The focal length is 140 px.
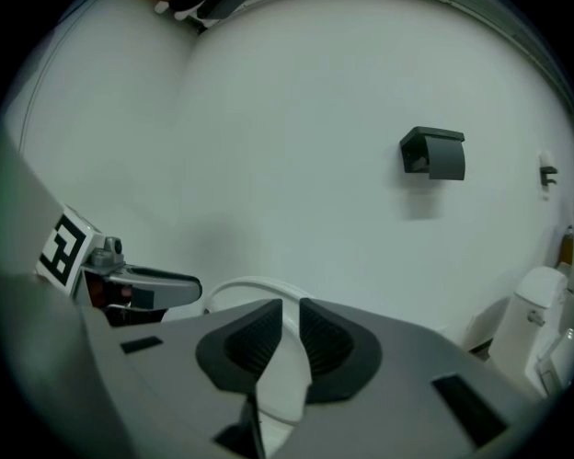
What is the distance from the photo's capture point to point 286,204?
0.437m

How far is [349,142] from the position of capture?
350mm

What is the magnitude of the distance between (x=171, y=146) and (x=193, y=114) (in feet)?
0.715

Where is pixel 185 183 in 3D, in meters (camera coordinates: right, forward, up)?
(-0.486, 0.563, 0.220)

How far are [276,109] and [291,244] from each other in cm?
47.2

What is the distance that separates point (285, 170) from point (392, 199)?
1.095 feet

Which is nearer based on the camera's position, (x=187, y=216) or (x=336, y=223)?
(x=336, y=223)

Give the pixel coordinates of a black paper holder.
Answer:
(434, 152)

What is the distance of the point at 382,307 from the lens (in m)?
0.385

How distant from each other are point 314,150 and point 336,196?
156 mm

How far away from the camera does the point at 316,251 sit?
430 mm

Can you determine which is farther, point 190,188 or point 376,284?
point 190,188

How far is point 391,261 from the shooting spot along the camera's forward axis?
36.3 centimetres

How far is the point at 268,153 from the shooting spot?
16.80 inches

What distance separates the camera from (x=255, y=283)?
0.184 metres

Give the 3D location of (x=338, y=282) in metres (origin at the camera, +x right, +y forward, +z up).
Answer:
(0.170, 0.422, -0.176)

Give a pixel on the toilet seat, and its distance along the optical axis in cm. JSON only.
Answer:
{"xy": [231, 289], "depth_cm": 20.5}

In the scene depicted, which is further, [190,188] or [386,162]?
[190,188]

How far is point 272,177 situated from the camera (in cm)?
43.5
